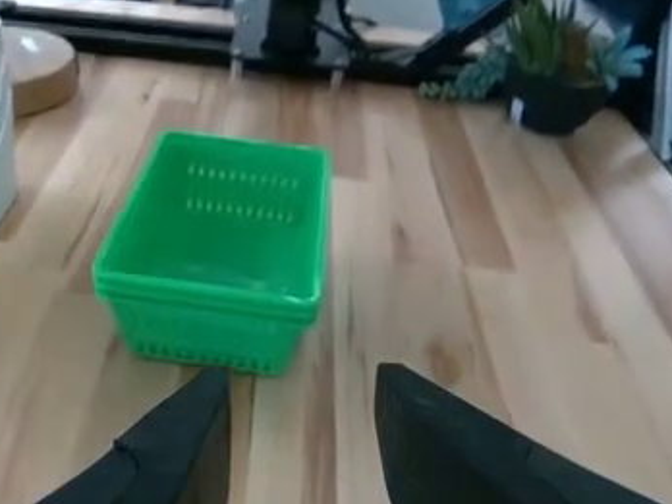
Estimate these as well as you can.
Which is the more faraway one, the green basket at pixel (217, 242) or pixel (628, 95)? pixel (628, 95)
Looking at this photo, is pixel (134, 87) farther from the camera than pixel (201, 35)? no
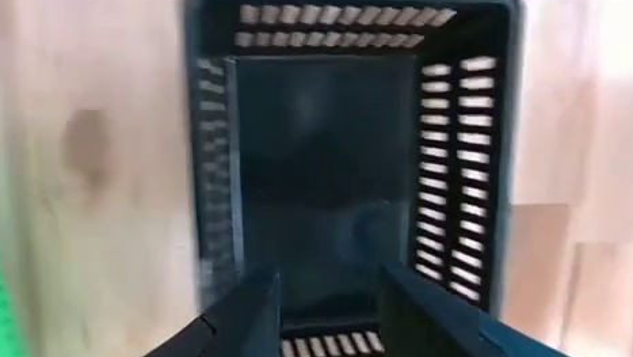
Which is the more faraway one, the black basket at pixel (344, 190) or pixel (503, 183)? the black basket at pixel (344, 190)
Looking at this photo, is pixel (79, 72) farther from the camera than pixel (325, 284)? no
